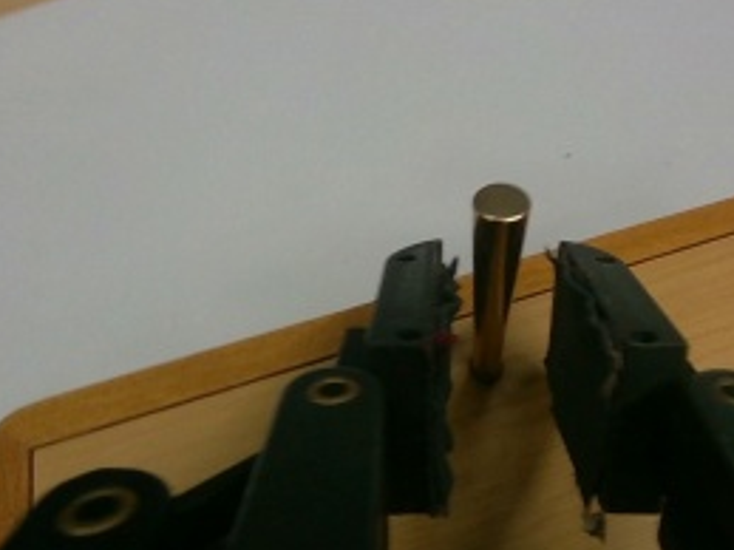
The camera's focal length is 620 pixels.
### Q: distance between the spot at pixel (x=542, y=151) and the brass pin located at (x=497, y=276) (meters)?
That's roughly 0.102m.

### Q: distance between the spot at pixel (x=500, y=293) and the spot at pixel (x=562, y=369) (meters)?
That's roughly 0.016m.

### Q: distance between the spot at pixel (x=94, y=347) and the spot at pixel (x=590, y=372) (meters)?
That's roughly 0.112m.

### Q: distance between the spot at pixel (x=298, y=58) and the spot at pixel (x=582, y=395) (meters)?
That's roughly 0.157m.

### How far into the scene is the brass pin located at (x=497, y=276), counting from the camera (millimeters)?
About 80mm from the camera.

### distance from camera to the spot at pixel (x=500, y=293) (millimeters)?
Around 82mm.

